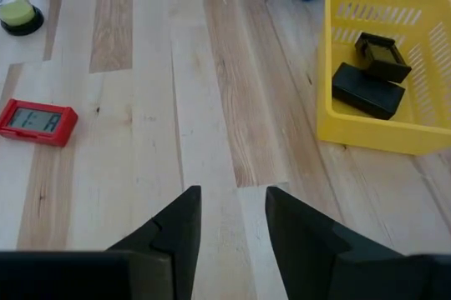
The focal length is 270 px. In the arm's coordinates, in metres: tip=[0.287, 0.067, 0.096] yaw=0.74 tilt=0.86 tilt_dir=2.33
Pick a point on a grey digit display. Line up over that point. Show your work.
Grey digit display: pixel (34, 120)
Where the gripper would land: (225, 245)
Error right in the image: about -0.173 m
Error up in the image: about 0.108 m
Image right, in the arm's axes = (cos(yaw), sin(yaw)) = (cos(0.74), sin(0.74)) = (0.738, 0.674)
Image up, in the arm's axes = (-sin(yaw), cos(yaw)) = (-0.674, 0.738)
Move = error right * image right + error up * image up = -0.173 * (0.738, 0.674) + 0.108 * (-0.674, 0.738) = (-0.200, -0.037) m
New position = tip + move = (0.287, 0.067) + (-0.200, -0.037) = (0.087, 0.030) m
Distance to move = sqrt((-0.200)^2 + (-0.037)^2) = 0.203 m
Lined up before the move (within 0.02 m)? 0.203 >= 0.02, so no
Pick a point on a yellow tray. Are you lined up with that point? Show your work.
Yellow tray: pixel (444, 82)
Where the gripper would land: (225, 245)
Error right in the image: about 0.183 m
Error up in the image: about 0.124 m
Image right, in the arm's axes = (cos(yaw), sin(yaw)) = (cos(0.74), sin(0.74)) = (0.738, 0.674)
Image up, in the arm's axes = (-sin(yaw), cos(yaw)) = (-0.674, 0.738)
Move = error right * image right + error up * image up = 0.183 * (0.738, 0.674) + 0.124 * (-0.674, 0.738) = (0.051, 0.215) m
New position = tip + move = (0.287, 0.067) + (0.051, 0.215) = (0.338, 0.282) m
Distance to move = sqrt(0.051^2 + 0.215^2) = 0.221 m
Lined up (within 0.02 m)? 0.221 >= 0.02, so no
